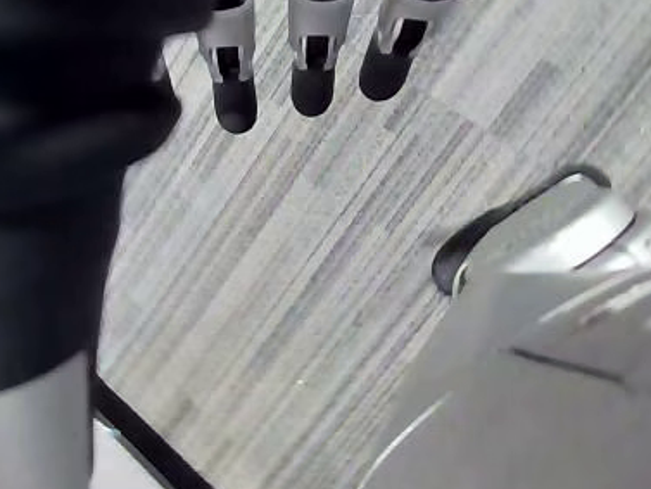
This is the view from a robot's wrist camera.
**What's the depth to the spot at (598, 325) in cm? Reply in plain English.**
That's 22.3cm.

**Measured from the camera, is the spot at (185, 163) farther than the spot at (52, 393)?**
Yes.

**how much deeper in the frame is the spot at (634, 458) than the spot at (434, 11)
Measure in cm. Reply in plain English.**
Close to 3.9cm.

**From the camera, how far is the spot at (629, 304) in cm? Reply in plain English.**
That's 22.0cm.

